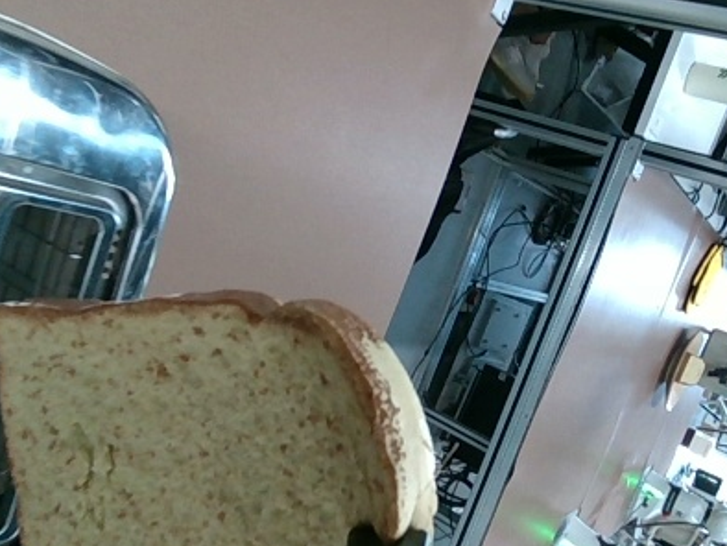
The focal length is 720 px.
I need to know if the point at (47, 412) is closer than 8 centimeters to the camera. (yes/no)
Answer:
no
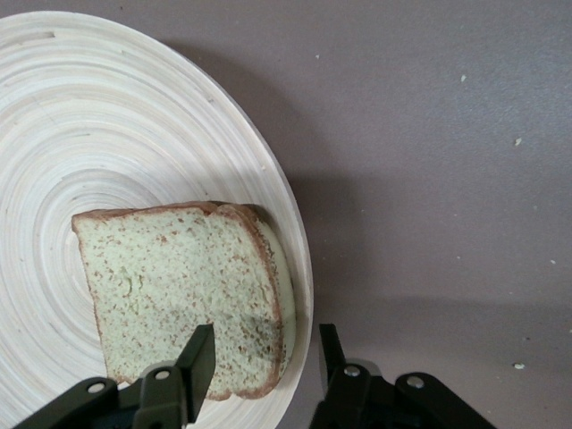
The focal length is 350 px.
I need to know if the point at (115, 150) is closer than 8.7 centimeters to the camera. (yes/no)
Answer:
no
